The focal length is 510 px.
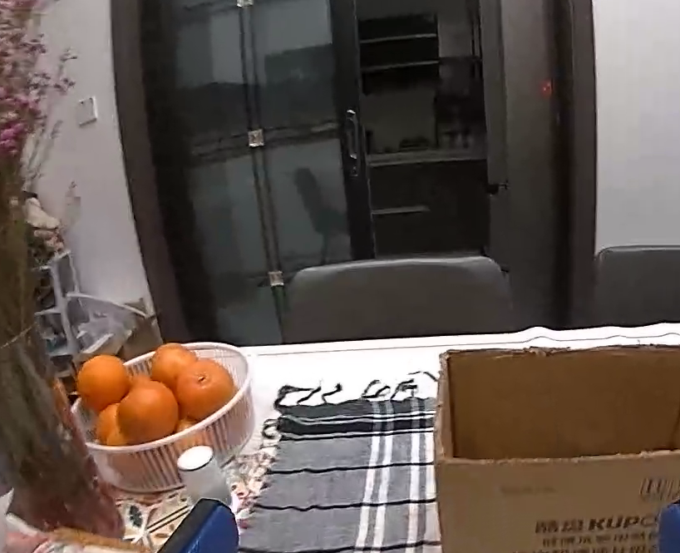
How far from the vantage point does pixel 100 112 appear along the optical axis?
1.663 m

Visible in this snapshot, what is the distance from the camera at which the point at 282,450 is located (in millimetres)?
577

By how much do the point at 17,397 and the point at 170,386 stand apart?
0.205 m

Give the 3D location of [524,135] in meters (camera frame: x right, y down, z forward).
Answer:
(0.617, -0.509, 1.664)

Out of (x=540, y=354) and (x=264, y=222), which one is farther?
(x=264, y=222)

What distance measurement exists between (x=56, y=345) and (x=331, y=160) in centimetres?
120.9

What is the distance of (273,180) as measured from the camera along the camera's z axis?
175.5cm

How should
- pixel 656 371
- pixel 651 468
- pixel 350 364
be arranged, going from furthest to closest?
pixel 350 364 > pixel 656 371 > pixel 651 468

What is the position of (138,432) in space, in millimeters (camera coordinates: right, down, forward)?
(-221, 154, 500)

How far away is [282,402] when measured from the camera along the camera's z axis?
0.684 meters

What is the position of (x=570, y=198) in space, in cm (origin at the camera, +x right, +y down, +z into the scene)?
(73.4, -27.4, 153.5)

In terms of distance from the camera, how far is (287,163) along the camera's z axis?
68.01 inches

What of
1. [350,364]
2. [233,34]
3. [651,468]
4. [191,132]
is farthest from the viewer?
[191,132]

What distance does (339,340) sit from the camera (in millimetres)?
858

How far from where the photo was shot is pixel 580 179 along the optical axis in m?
1.449

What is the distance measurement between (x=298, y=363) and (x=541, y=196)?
1.276 meters

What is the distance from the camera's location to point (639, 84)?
1.314 m

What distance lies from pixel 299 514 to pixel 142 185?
156.5 centimetres

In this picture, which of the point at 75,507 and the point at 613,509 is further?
the point at 75,507

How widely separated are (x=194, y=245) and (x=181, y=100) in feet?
1.787

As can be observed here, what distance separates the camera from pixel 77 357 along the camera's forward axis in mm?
1695

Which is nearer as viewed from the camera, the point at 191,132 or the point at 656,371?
the point at 656,371

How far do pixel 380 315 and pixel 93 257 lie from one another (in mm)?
1440
